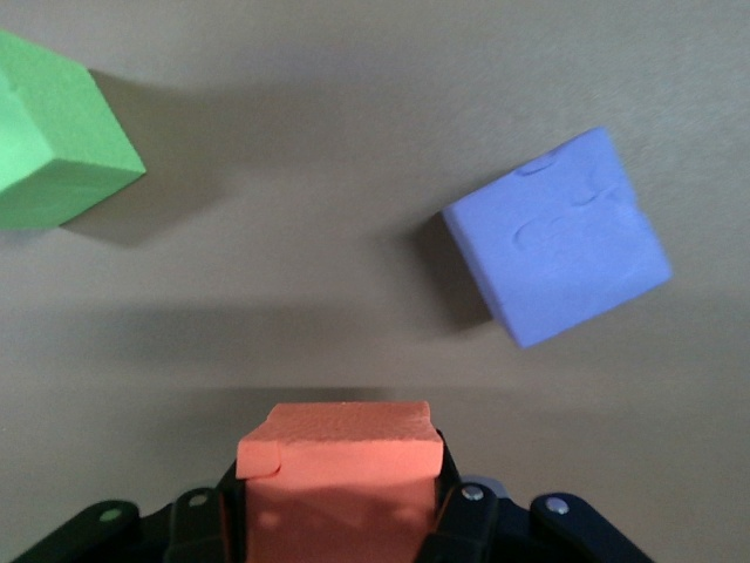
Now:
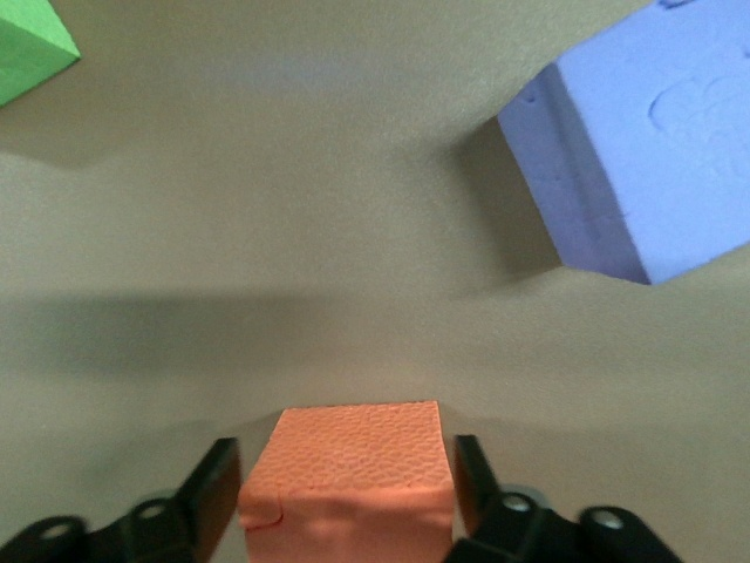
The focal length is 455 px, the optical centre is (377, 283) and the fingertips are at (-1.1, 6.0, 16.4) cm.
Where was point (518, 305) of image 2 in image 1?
[462, 347]
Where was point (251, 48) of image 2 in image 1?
[264, 164]
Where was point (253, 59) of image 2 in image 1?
[266, 171]
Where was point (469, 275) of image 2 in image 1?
[425, 325]
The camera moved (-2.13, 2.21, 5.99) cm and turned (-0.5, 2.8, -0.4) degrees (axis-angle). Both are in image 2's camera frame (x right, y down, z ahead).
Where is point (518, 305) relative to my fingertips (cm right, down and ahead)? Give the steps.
Match in image 1: (462, 347)
Lens distortion: small
With the camera's turn undone = (462, 347) rotated by (0.5, -2.8, 0.4) degrees = (439, 343)
Parallax in x = 439 − 518 = -79 px
Pixels from centre = 439 − 377 = 62 px
Depth = (focal length × move right − pixels from centre × move ahead) ÷ parallax = (455 × (-2.13) − 62 × 5.99) ÷ (-79) = (-969.15 − 371.38) ÷ (-79) = -1340.53 ÷ (-79) = 17.0 cm
Right of the camera = (x − centre x) × depth ÷ focal length = (518 − 377) × 17.0 ÷ 455 = 5.3 cm
Down from the camera = (y − centre y) × depth ÷ focal length = (305 − 283) × 17.0 ÷ 455 = 0.8 cm
Offset = (right, down, depth) − fingertips = (5.3, 0.8, 17.0) − (-1.1, 6.0, 16.4) = (6.4, -5.2, 0.6) cm
Between the fingers? no
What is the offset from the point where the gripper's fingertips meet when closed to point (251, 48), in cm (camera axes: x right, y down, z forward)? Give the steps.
Match in image 1: (264, 164)
Lens distortion: small
With the camera's turn undone = (264, 164) rotated by (0.5, -2.8, 0.4) degrees = (241, 157)
Parallax in y = 157 − 48 = 109 px
Pixels from centre = 157 − 283 = -126 px
Depth = (focal length × move down − pixels from centre × move ahead) ÷ parallax = (455 × 2.21 − (-126) × 5.99) ÷ 109 = (1005.55 − (-754.74)) ÷ 109 = 1760.29 ÷ 109 = 16.1 cm
Right of the camera = (x − centre x) × depth ÷ focal length = (251 − 377) × 16.1 ÷ 455 = -4.5 cm
Down from the camera = (y − centre y) × depth ÷ focal length = (48 − 283) × 16.1 ÷ 455 = -8.3 cm
Offset = (right, down, depth) − fingertips = (-4.5, -8.3, 16.1) − (-1.1, 6.0, 16.4) = (-3.4, -14.3, -0.3) cm
Between the fingers? no
